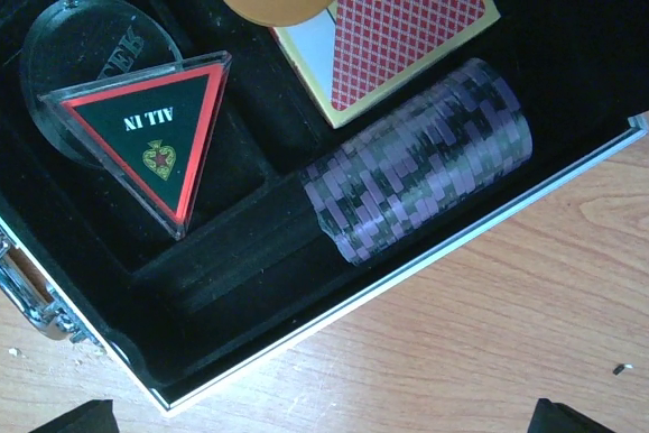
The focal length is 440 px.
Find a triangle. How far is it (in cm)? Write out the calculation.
Location: (146, 126)
Endpoints: (56, 109), (207, 148)
Apparent size = sqrt((207 - 56)**2 + (148 - 109)**2) = 156 px
Physical size ~ 5.6 cm
Depth = focal length * physical size / apparent size = 440 * 5.6 / 156 = 15.8 cm
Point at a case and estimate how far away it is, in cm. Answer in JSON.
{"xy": [186, 311], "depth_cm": 19.6}
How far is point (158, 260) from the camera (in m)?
0.176
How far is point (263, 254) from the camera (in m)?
0.187
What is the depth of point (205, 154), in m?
0.165
